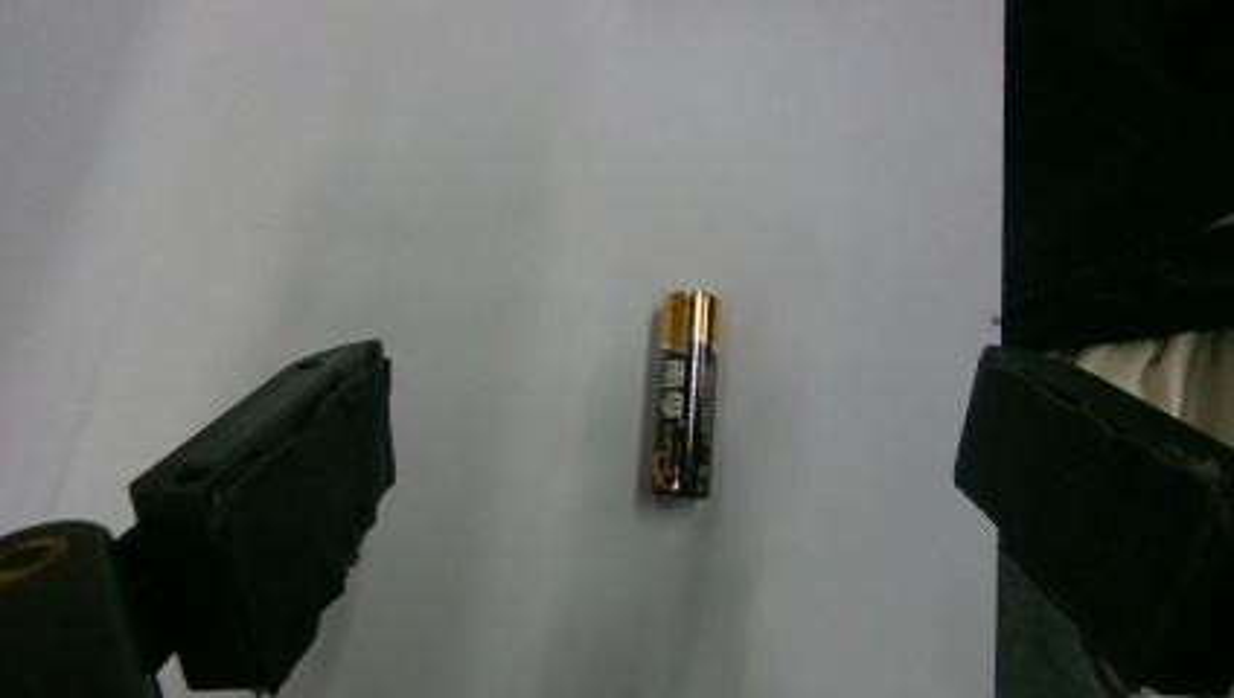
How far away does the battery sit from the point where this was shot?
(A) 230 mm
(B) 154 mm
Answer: (B)
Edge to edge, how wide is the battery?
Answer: 13 mm
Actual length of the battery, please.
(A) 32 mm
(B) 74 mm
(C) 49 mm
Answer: (C)
